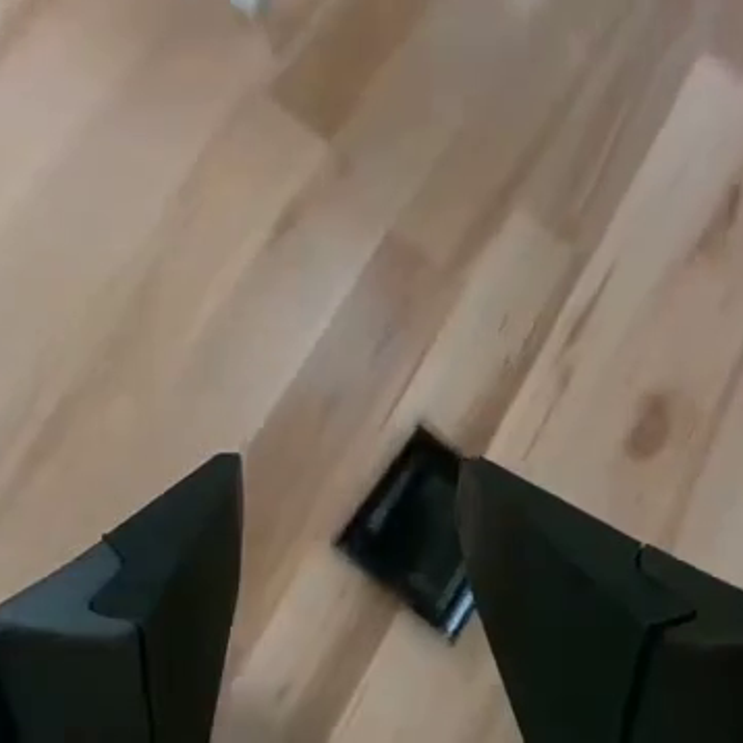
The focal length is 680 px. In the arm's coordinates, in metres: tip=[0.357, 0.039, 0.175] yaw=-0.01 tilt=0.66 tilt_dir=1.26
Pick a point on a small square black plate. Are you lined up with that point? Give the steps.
Small square black plate: pixel (401, 534)
Where the gripper would land if lowered straight down: (236, 536)
Offset right in the picture ≈ 0.064 m
Offset up in the picture ≈ 0.001 m
Picture right, in the arm's axes = (cos(yaw), sin(yaw)) = (cos(-0.01), sin(-0.01)) = (1.000, -0.010)
Picture up, in the arm's axes = (-sin(yaw), cos(yaw)) = (0.010, 1.000)
Move = offset right × picture right + offset up × picture up = 0.064 × (1.000, -0.010) + 0.001 × (0.010, 1.000) = (0.064, 0.000) m
Goal = tip + move = (0.357, 0.039) + (0.064, 0.000) = (0.421, 0.039) m
Distance to move = √(0.064² + 0.000²) = 0.064 m
Lined up (within 0.02 m)? 0.064 ≥ 0.02, so no
